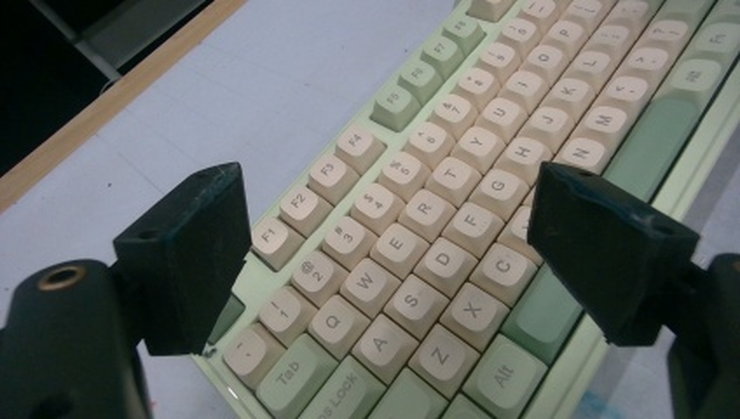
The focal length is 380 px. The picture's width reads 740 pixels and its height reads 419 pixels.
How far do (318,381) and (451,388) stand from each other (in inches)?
1.79

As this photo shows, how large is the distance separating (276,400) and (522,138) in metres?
0.138

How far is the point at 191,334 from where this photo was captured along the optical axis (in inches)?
2.88

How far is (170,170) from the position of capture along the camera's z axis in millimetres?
263

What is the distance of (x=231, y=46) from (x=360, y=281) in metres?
0.275

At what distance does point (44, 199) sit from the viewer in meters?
0.288

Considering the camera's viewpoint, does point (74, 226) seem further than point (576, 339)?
Yes

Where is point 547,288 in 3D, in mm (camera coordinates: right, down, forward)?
(60, 27, 126)

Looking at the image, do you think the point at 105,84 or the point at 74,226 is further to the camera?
the point at 105,84

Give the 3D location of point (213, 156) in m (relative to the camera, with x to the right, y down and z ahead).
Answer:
(-0.106, -0.036, 0.257)

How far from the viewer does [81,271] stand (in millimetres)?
67

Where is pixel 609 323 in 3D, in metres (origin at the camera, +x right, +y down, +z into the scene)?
(0.049, 0.023, 0.076)

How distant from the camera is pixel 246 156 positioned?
248 mm

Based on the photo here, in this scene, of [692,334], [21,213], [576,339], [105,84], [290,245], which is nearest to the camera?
[692,334]

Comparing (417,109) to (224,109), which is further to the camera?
(224,109)

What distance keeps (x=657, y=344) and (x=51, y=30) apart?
5.488 feet

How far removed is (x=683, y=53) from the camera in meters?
0.162

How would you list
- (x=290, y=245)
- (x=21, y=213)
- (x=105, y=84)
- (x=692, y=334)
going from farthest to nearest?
1. (x=105, y=84)
2. (x=21, y=213)
3. (x=290, y=245)
4. (x=692, y=334)

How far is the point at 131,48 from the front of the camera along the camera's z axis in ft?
4.456

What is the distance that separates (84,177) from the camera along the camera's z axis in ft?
0.947

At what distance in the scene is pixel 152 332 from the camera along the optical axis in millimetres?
72

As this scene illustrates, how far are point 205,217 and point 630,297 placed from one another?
0.087 m

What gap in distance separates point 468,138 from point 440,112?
19 mm
